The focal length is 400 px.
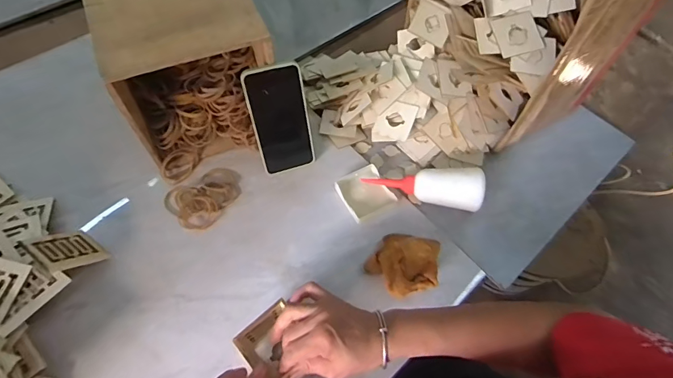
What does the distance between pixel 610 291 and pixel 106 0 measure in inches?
58.05

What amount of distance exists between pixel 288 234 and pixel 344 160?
15.0cm

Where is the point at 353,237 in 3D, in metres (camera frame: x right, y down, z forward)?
(0.026, 0.071, 0.583)

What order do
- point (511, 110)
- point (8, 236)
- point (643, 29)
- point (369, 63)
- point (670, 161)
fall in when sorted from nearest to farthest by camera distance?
point (8, 236), point (511, 110), point (369, 63), point (643, 29), point (670, 161)

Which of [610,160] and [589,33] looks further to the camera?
[610,160]

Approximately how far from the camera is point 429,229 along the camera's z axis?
1.944ft

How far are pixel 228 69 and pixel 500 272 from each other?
0.495m

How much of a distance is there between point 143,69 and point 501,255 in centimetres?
53.3

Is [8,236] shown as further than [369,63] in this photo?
No

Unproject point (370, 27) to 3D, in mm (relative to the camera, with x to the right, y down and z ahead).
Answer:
(75, -346, 837)

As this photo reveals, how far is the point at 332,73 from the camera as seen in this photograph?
2.298 ft

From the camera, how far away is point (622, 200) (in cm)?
130.1

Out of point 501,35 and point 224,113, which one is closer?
point 501,35

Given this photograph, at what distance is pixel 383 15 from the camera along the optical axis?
2.765ft

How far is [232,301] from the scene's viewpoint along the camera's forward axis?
21.28 inches

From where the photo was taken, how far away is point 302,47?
2.524 ft

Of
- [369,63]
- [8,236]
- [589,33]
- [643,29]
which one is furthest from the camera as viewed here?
[643,29]

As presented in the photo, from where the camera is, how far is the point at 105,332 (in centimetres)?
51.6

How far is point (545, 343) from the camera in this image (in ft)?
1.239

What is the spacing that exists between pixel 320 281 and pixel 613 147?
1.830 feet

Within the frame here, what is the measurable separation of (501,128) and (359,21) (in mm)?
391

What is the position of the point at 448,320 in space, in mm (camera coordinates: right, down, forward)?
(116, 135, 409)

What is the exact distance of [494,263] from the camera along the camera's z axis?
1.849 feet
